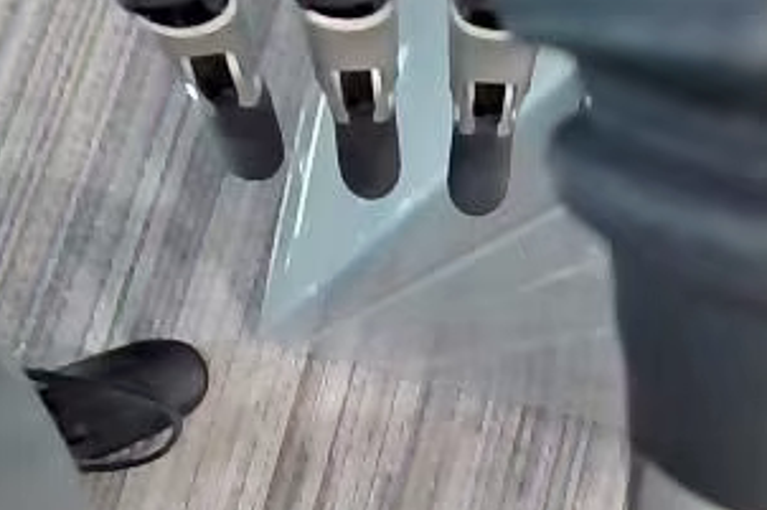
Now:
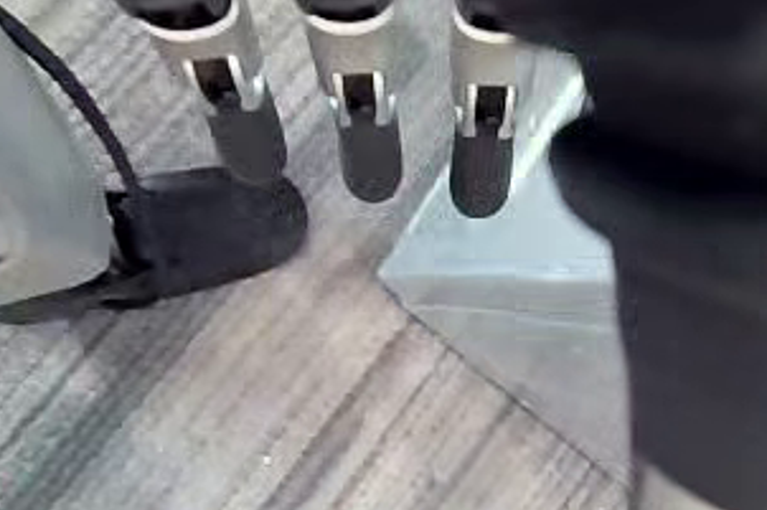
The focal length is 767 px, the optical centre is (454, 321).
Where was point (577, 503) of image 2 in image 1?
[525, 443]
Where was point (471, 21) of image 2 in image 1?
on the gripper
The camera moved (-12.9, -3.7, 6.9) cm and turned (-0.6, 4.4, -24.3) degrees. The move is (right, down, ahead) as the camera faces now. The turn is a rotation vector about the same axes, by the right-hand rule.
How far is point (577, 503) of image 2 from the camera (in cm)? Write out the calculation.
Match in image 1: (525, 443)
Lens distortion: small
Without the rotation = (525, 443) rotated by (0.6, -4.4, 24.3) degrees = (413, 441)
Shift in x = 413 - 577 = -164 px
Pixels from centre = 413 - 454 = -41 px
Depth = (focal length * move right - pixels from centre * move ahead) / shift = (767 * (-12.9) - (-41) * 6.9) / (-164) = (-9894.3 - (-282.9)) / (-164) = -9611.4 / (-164) = 58.6 cm
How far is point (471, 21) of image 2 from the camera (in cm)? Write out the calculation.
Match in image 1: it moves with the camera, so can't triangulate
Depth by eye: about 14.2 cm
